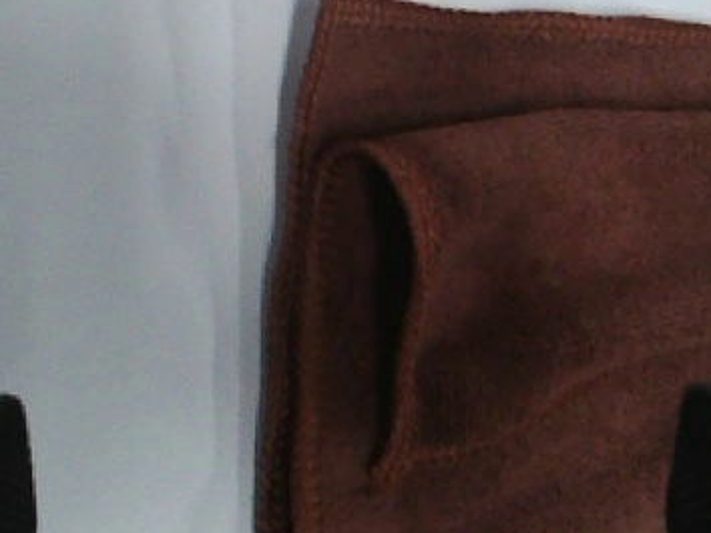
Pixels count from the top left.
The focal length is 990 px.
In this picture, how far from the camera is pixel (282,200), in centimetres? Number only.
17.5
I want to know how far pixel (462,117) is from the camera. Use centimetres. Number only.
18.9
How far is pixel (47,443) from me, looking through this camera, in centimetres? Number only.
15.8
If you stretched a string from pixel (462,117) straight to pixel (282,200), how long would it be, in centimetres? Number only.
4.0
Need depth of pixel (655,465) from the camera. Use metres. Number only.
0.209
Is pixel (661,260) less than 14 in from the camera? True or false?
True.
